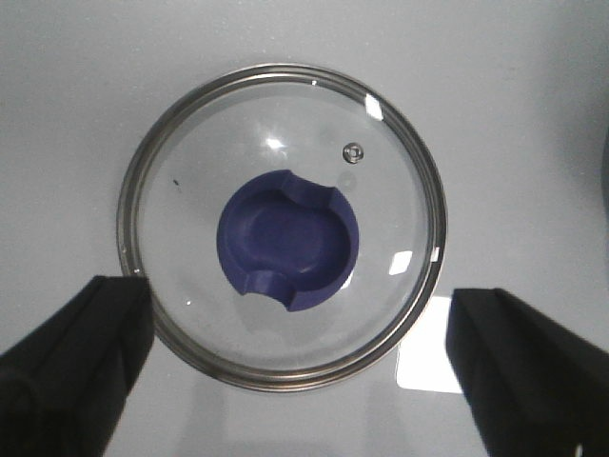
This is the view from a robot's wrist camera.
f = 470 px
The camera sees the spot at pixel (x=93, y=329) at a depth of 8.7 cm.
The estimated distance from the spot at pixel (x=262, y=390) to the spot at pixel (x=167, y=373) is 5.1 cm.
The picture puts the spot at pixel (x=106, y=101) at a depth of 23.6 cm.
